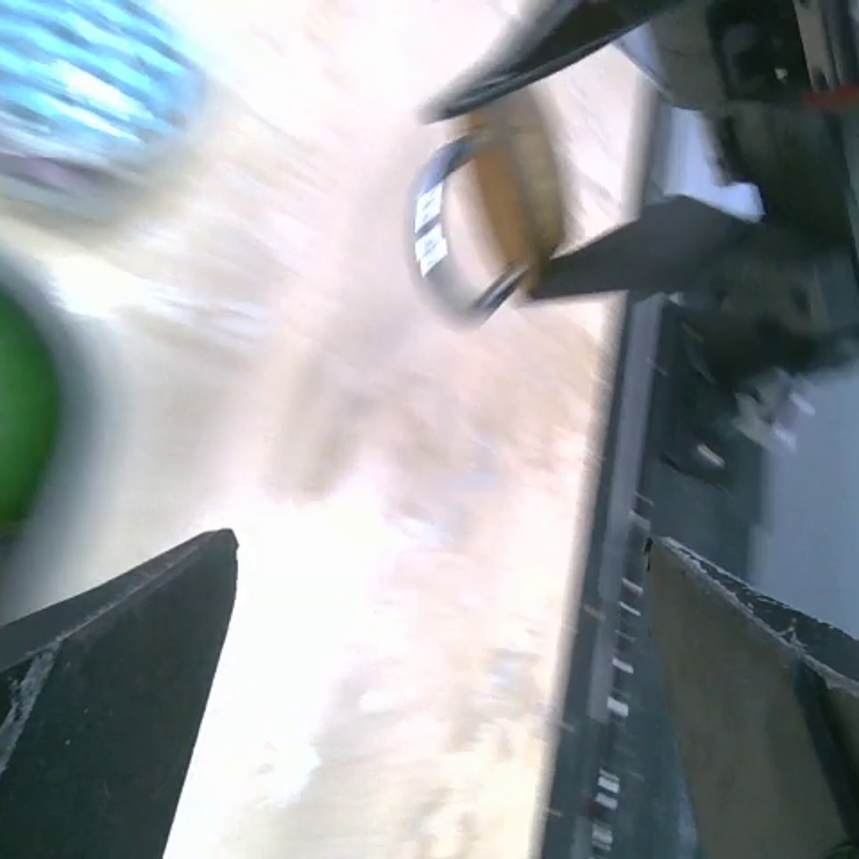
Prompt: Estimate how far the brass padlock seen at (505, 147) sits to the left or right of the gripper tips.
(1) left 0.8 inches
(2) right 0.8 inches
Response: 2

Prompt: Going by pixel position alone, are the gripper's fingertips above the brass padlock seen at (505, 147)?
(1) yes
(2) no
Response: 2

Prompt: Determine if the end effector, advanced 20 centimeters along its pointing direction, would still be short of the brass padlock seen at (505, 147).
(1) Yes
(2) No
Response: 2

